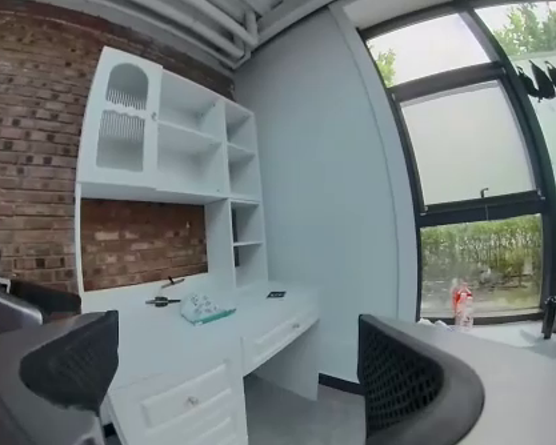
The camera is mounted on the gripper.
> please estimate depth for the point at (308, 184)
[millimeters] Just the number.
1251
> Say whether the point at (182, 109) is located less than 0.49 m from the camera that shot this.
No.
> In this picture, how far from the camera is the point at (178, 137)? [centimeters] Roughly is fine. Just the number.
91
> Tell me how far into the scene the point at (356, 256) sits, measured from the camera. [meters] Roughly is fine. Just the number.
1.11
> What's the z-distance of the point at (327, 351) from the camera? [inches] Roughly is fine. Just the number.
46
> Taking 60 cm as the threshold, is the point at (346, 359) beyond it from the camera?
Yes.
